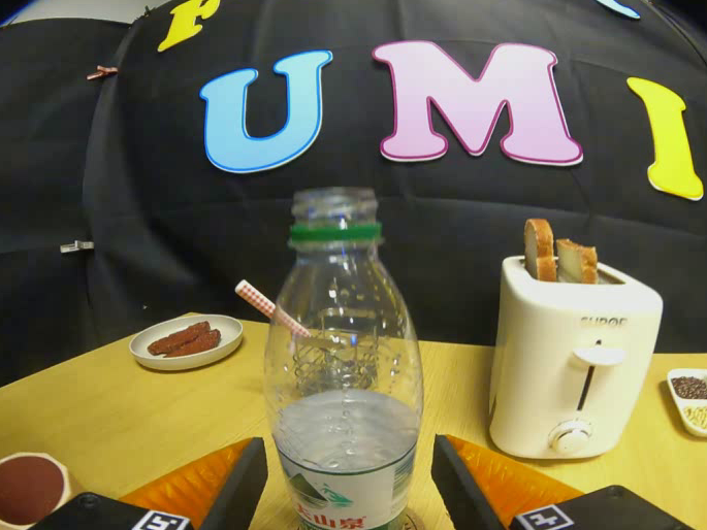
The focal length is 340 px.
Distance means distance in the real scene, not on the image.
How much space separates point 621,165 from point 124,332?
1270 millimetres

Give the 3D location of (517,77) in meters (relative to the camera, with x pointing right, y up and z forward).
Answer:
(0.273, 0.378, 0.440)

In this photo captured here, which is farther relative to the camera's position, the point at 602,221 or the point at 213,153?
the point at 213,153

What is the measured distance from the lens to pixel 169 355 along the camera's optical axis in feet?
1.429

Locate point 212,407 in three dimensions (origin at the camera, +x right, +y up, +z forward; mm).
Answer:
(-159, -178, 322)

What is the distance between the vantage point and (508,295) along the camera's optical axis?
23.7 cm

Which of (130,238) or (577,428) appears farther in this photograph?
(130,238)

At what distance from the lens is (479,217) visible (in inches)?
19.78

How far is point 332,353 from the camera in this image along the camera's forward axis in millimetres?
97

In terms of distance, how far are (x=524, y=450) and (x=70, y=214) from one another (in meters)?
1.162

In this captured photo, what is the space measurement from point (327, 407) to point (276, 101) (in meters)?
0.683

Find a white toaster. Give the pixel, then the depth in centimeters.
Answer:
[571,365], 17.8 centimeters

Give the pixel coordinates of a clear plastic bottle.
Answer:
(344, 375)

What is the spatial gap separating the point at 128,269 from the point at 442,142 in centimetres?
87.7

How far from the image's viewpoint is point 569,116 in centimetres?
42.3

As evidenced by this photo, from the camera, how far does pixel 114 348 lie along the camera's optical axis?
503 mm

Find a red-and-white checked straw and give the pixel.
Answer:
[268,305]

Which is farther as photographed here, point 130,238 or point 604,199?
point 130,238

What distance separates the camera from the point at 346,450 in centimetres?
9.3

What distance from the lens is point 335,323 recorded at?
3.88 inches
